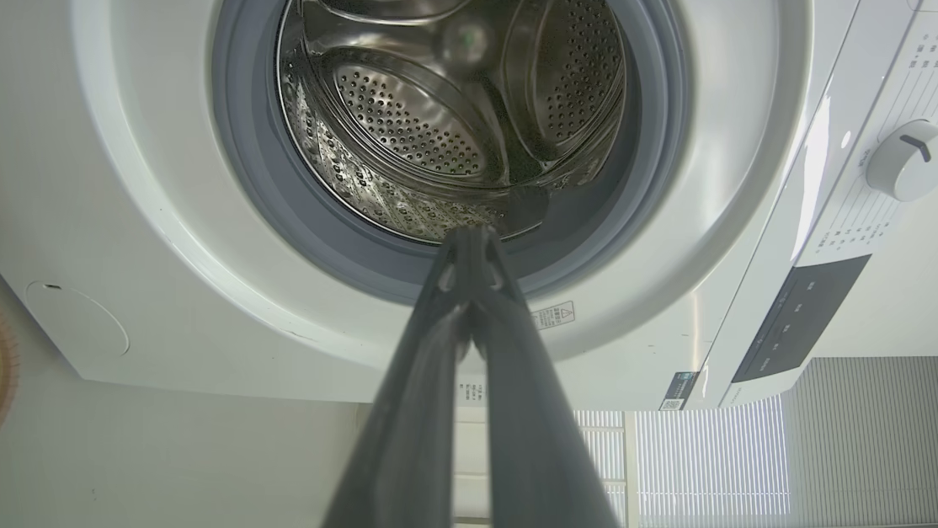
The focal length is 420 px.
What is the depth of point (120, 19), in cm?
27.4
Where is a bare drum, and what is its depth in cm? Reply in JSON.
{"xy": [447, 91], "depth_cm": 68.6}
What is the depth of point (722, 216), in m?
0.329
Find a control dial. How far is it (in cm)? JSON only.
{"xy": [910, 160], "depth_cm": 27.1}
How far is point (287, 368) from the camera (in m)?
0.435
